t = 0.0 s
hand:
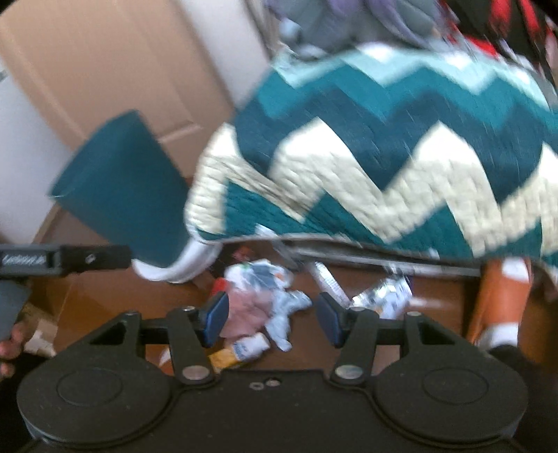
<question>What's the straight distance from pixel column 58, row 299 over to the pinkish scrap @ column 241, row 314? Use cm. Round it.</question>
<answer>117 cm.</answer>
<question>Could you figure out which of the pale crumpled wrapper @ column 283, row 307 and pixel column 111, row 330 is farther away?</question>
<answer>The pale crumpled wrapper @ column 283, row 307.</answer>
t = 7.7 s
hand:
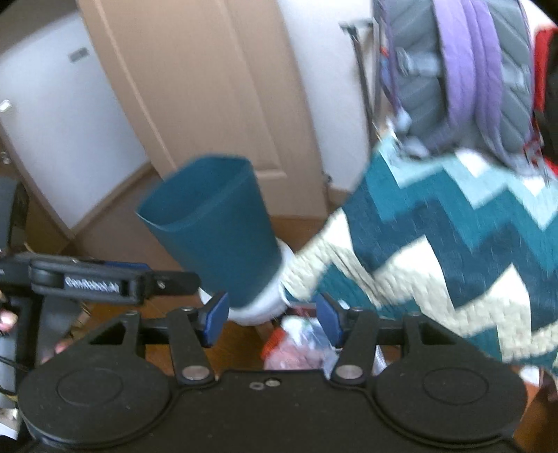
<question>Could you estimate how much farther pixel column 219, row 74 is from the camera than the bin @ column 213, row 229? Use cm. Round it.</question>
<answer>26 cm.</answer>
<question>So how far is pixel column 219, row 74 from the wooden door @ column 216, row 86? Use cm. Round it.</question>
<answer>5 cm.</answer>
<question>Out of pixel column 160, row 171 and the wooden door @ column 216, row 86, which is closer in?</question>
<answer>The wooden door @ column 216, row 86.</answer>
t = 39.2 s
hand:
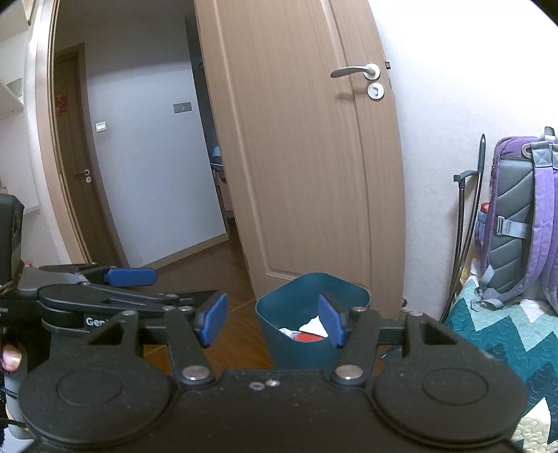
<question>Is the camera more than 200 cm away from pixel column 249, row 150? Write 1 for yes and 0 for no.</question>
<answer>0</answer>
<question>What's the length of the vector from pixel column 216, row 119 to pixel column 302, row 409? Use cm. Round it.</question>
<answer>125 cm.</answer>
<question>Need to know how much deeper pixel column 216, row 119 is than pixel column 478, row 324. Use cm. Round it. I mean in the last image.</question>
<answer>66 cm.</answer>
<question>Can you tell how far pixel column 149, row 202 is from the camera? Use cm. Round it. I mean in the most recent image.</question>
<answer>204 cm.</answer>
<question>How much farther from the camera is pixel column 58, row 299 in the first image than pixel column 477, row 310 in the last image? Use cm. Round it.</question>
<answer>52 cm.</answer>
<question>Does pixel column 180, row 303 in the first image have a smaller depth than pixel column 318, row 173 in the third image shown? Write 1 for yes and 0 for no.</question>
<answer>1</answer>
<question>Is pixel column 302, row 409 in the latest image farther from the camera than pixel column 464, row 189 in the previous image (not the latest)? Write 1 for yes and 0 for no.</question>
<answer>0</answer>
